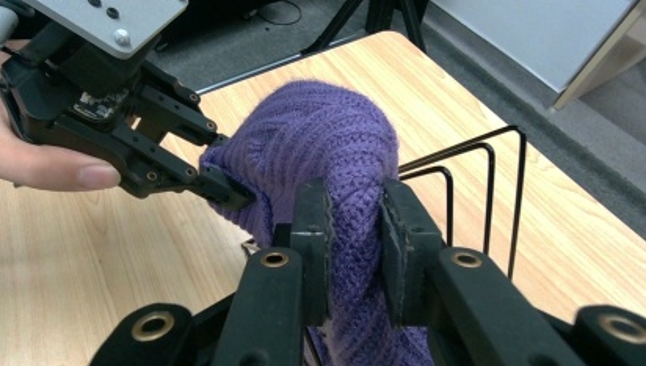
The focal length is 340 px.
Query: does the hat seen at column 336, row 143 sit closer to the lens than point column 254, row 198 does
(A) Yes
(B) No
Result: A
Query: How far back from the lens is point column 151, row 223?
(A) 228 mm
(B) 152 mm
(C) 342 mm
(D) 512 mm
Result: C
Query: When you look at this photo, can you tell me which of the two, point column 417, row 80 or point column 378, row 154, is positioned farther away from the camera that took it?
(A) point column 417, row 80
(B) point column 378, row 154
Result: A
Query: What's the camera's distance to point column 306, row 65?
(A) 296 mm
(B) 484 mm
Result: B
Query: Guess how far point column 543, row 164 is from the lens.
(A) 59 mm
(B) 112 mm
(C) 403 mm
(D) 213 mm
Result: C
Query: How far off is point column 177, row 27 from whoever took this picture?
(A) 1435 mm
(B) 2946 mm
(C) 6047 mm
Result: A
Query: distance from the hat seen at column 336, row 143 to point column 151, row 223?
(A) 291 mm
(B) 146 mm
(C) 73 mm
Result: A
